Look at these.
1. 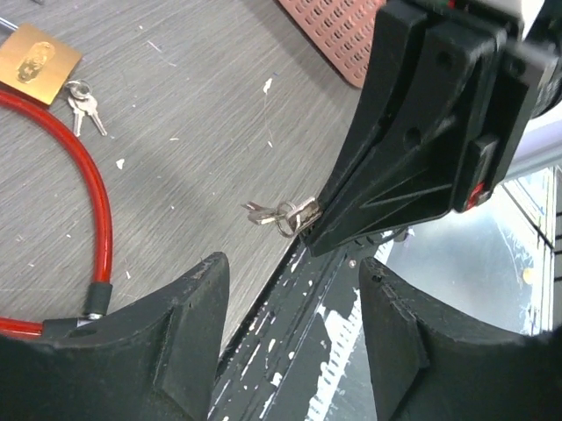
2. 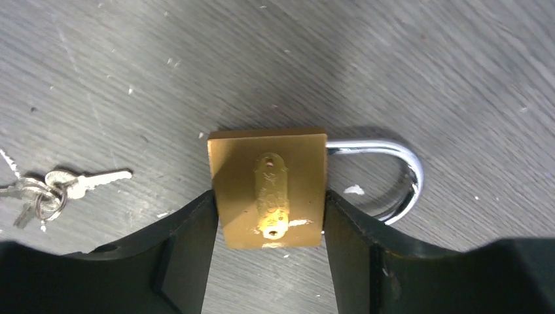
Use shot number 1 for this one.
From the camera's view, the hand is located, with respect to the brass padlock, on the right.
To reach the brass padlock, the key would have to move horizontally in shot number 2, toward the right.
